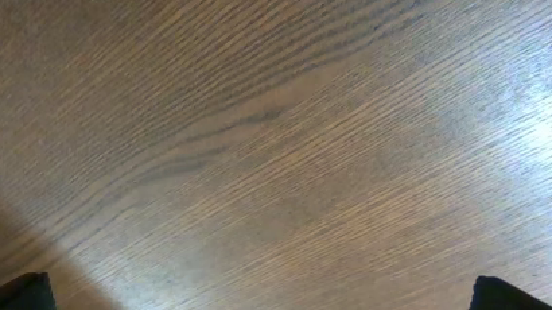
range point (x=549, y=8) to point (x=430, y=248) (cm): 13.9
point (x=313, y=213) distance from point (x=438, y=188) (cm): 6.8
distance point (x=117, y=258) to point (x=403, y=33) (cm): 21.2
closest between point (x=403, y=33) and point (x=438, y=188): point (x=403, y=33)
